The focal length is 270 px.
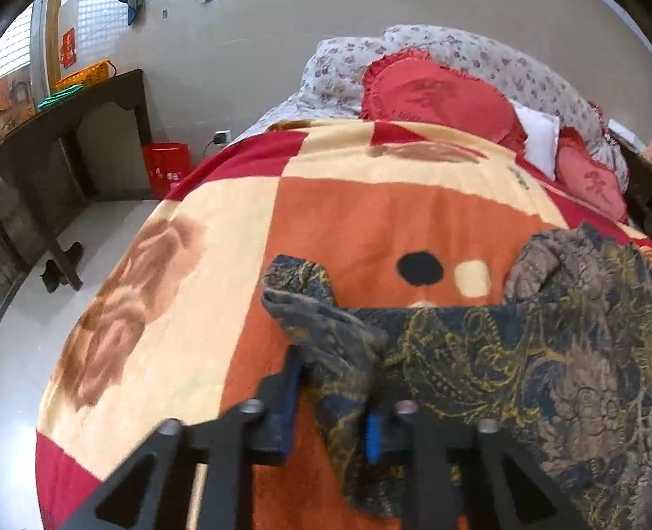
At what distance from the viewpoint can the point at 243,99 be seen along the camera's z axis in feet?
3.27

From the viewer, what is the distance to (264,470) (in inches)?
3.54

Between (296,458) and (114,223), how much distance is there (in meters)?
1.74

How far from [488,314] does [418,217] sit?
0.09 meters

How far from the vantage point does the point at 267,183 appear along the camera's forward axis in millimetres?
225

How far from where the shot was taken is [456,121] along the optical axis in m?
0.49

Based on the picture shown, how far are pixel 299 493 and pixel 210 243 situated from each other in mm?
174

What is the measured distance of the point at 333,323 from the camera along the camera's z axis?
110 millimetres

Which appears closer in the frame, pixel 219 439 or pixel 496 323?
pixel 219 439

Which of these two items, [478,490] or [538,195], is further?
[538,195]

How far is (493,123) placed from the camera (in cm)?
46.9

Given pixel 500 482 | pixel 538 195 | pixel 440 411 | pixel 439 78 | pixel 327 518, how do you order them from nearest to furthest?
pixel 500 482
pixel 327 518
pixel 440 411
pixel 538 195
pixel 439 78

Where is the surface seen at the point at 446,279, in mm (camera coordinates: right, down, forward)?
(80, 8, 168)

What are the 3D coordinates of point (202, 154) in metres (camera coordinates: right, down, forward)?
(-0.635, -0.584, 1.222)

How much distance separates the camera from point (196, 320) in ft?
0.49

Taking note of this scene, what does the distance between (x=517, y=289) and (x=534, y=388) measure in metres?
0.07

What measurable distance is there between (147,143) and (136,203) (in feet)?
1.35

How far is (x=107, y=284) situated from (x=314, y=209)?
0.673ft

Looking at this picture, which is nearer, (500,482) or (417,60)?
(500,482)

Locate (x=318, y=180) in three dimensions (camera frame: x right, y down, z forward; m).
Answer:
(-0.006, -0.073, 0.226)

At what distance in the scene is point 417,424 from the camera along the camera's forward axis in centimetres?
6.5

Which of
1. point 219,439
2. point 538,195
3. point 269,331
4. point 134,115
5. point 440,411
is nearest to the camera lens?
point 219,439

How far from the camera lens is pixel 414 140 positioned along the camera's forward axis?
32.2cm
